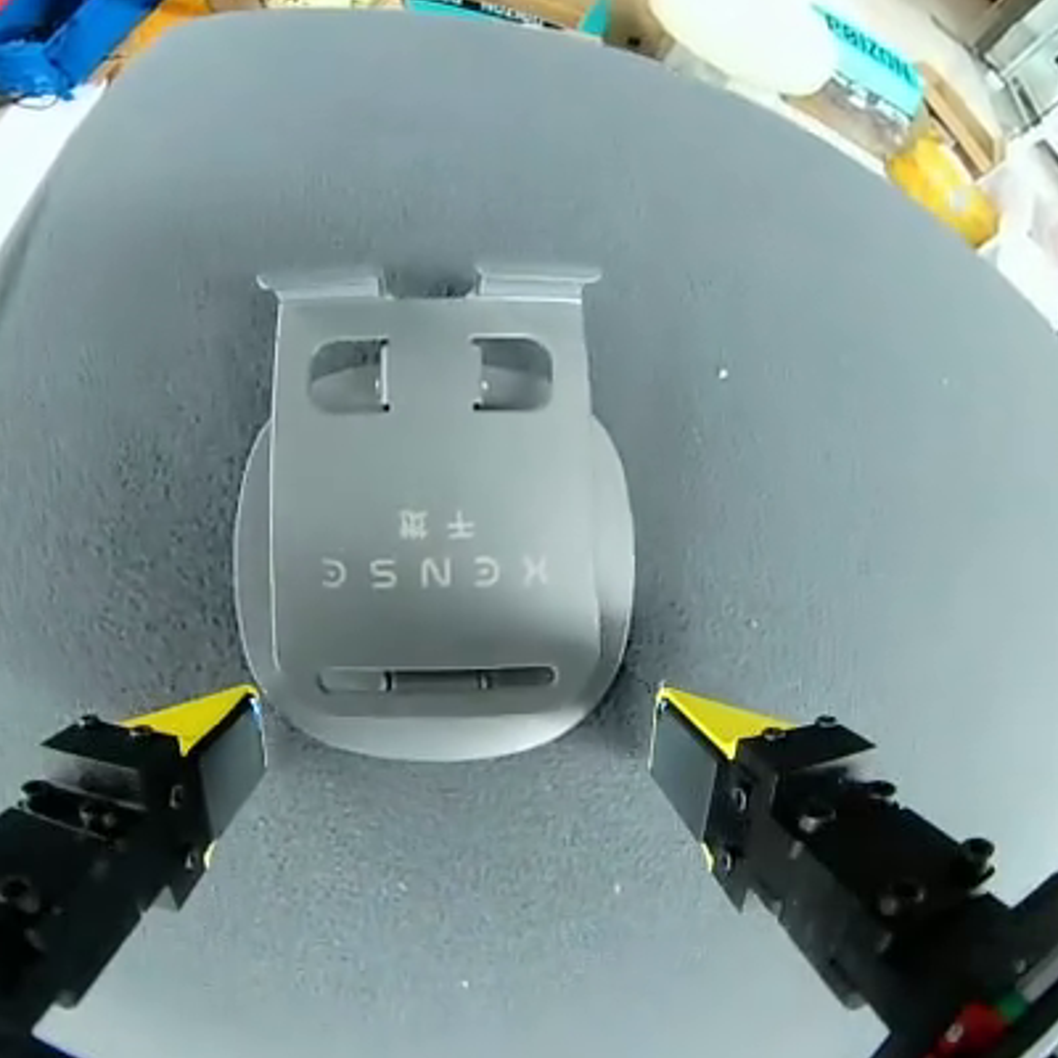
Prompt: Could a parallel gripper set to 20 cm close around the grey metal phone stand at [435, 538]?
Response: Yes.

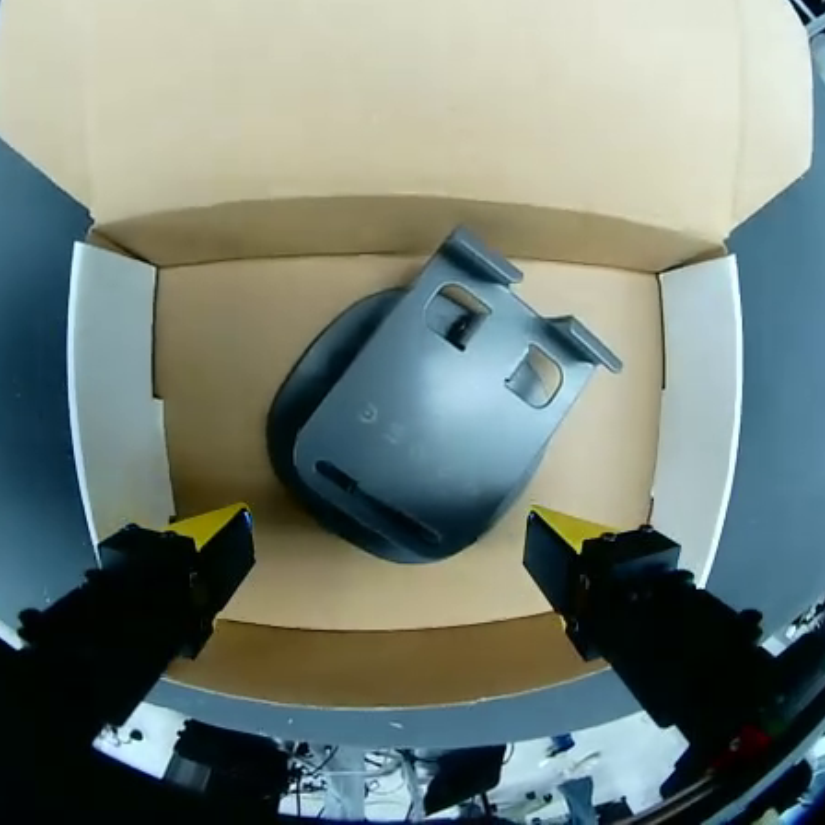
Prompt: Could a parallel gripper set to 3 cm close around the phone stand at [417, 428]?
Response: No.

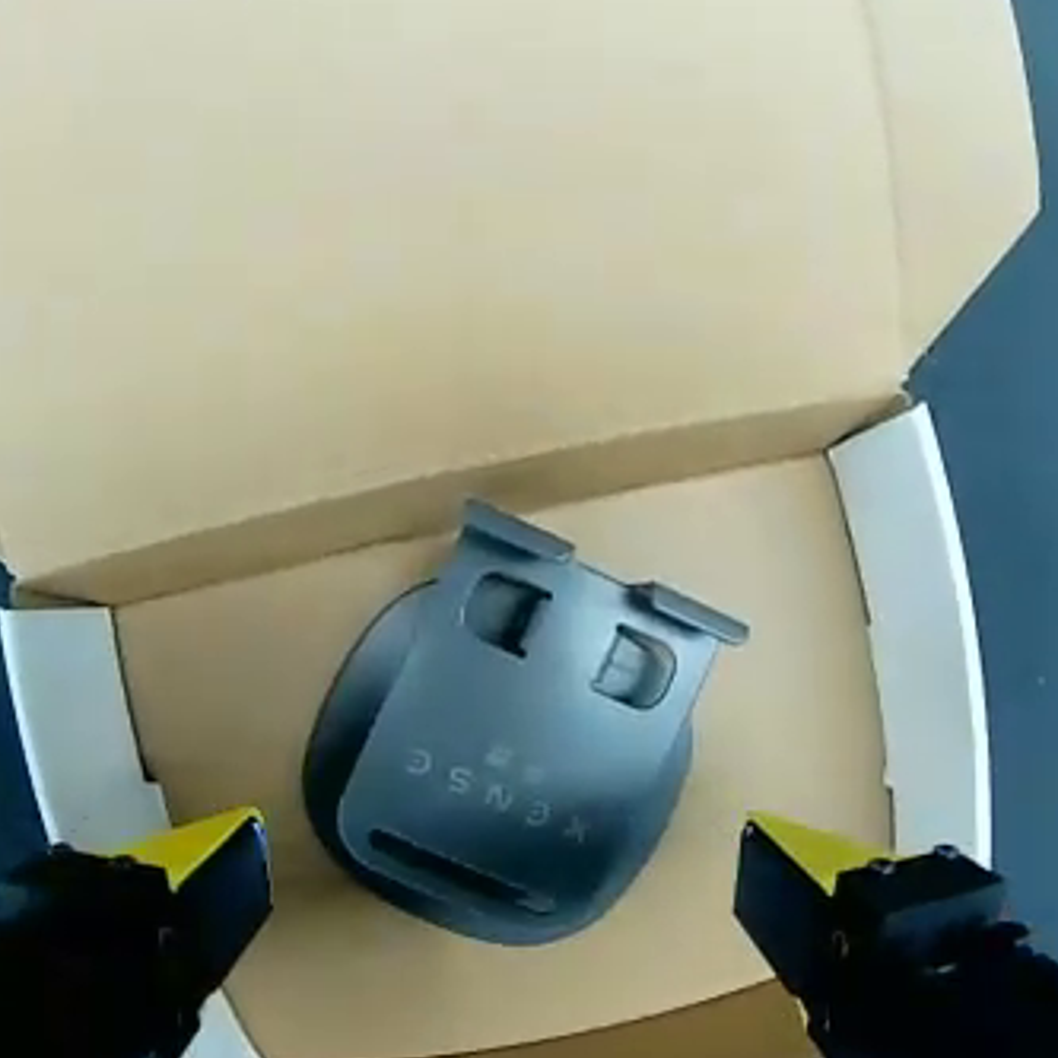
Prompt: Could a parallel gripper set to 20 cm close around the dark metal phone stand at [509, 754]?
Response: Yes.

